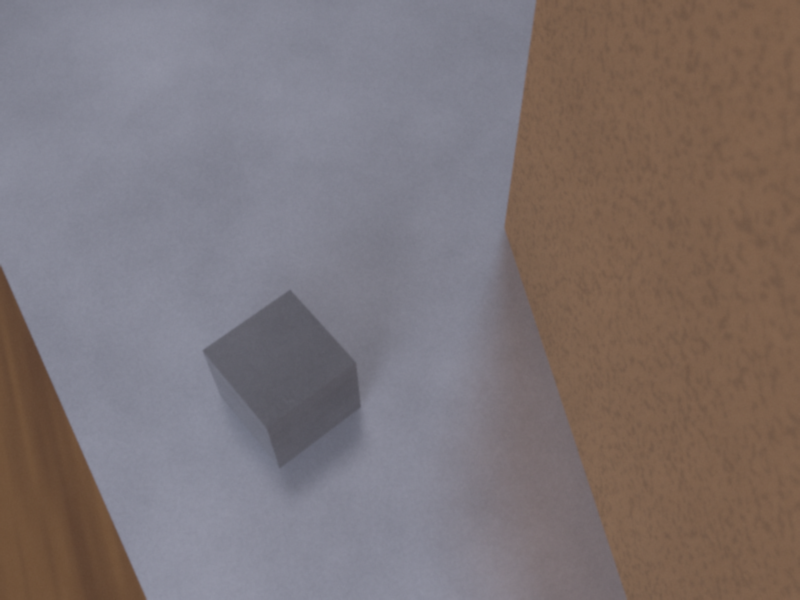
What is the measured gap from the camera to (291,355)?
225mm

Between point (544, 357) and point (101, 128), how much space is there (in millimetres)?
142

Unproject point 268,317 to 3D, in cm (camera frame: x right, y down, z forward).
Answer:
(-3.0, 0.4, 23.0)

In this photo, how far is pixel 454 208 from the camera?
27.4cm

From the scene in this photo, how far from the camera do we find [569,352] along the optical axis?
9.01 inches

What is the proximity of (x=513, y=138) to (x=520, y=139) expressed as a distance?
2.04 inches

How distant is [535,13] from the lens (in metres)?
0.203

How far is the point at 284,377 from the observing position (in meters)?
0.222

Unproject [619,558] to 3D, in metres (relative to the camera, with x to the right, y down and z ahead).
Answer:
(0.048, 0.057, 0.221)

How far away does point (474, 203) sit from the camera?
275 millimetres

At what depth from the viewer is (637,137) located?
16.1 cm

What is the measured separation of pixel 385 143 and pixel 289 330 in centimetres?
8.0

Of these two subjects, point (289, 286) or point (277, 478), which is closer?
point (277, 478)

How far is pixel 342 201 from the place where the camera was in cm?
27.6

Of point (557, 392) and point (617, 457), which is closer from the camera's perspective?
point (617, 457)

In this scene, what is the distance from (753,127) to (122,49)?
0.229 m

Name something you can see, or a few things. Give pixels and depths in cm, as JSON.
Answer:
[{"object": "cube", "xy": [284, 377], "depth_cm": 22.2}]

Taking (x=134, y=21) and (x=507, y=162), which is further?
(x=134, y=21)
